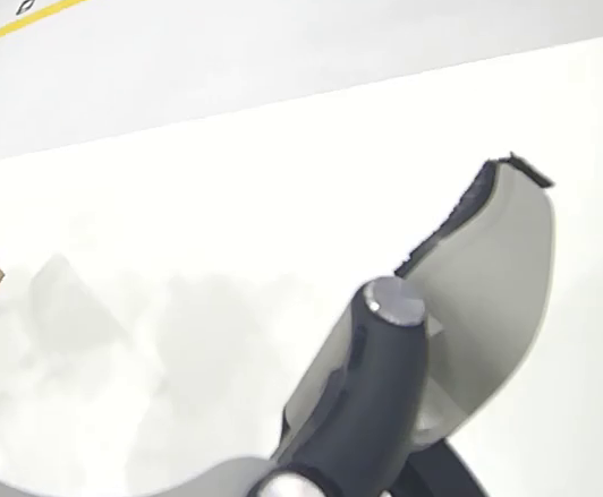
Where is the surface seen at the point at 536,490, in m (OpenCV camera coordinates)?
(0.119, 0.126, 0.356)

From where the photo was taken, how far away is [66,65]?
1.983 m

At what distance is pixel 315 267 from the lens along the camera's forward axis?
0.455 m

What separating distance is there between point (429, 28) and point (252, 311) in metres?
1.117

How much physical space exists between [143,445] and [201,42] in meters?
1.498

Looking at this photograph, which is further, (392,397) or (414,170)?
(414,170)

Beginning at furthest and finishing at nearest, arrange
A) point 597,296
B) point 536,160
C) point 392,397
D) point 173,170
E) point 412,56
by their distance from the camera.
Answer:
point 412,56, point 173,170, point 536,160, point 597,296, point 392,397

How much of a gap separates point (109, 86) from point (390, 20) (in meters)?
0.952

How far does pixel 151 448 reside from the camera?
0.436 m

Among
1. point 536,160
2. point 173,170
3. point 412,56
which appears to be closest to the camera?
point 536,160

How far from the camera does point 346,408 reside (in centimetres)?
7.6

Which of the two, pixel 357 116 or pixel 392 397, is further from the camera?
pixel 357 116

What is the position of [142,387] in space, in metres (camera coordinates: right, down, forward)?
(-0.132, 0.118, 0.461)

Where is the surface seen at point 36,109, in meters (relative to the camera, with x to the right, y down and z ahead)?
(-1.013, -0.520, 1.906)

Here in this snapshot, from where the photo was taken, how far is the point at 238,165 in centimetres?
52.7

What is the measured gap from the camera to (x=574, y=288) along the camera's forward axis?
392mm

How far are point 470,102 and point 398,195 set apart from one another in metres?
0.095

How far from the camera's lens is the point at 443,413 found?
0.090 metres

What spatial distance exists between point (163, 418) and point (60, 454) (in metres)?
0.104

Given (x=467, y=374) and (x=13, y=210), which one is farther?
(x=13, y=210)

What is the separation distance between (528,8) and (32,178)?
3.713ft

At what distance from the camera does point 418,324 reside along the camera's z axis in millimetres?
85

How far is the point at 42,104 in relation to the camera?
75.19 inches
